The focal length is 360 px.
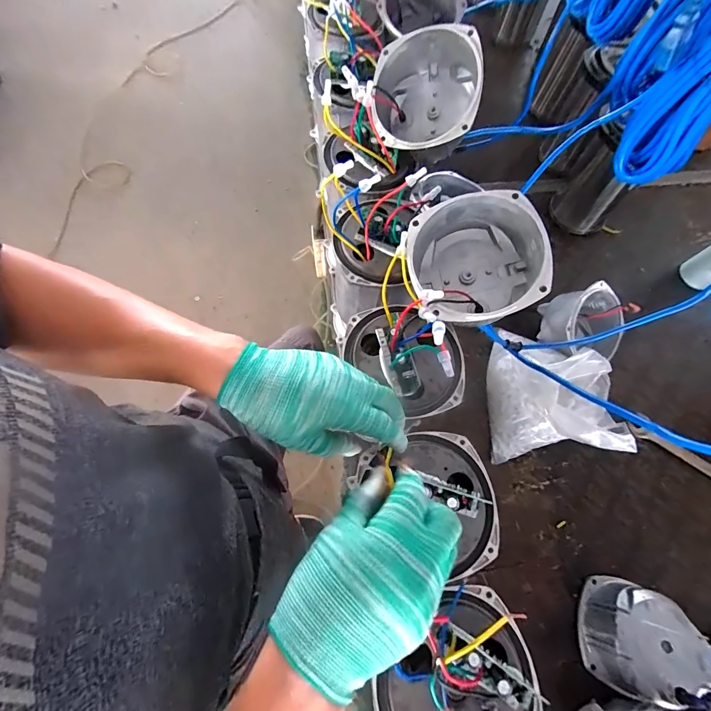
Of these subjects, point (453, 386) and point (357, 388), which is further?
point (453, 386)

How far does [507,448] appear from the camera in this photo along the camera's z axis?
1.887ft

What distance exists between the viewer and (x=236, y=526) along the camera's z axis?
330mm

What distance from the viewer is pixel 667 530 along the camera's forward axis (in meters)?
0.568

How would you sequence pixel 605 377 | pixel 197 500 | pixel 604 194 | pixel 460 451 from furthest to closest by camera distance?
1. pixel 604 194
2. pixel 605 377
3. pixel 460 451
4. pixel 197 500

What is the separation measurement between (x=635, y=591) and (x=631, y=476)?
187 millimetres

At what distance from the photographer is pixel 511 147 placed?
1029 mm

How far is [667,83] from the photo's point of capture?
1.260ft

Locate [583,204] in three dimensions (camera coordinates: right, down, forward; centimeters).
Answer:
(46.4, -30.8, 72.9)

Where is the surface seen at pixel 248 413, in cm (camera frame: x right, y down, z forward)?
(-8.7, 4.7, 29.2)

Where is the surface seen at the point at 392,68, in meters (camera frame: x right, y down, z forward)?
(0.047, -0.370, 0.461)

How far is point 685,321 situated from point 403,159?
2.118 feet

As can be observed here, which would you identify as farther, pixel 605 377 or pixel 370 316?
pixel 605 377

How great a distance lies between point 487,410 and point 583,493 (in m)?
0.198

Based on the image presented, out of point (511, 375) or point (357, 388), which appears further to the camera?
point (511, 375)

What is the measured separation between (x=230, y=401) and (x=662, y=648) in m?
0.597

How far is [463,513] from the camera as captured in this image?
334mm

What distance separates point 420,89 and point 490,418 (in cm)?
50.2

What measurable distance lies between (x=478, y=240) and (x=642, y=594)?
0.512 metres

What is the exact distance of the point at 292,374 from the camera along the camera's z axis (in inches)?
11.73

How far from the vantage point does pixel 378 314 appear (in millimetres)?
421

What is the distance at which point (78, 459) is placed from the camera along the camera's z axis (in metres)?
0.196

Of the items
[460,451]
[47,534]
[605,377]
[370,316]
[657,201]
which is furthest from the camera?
[657,201]
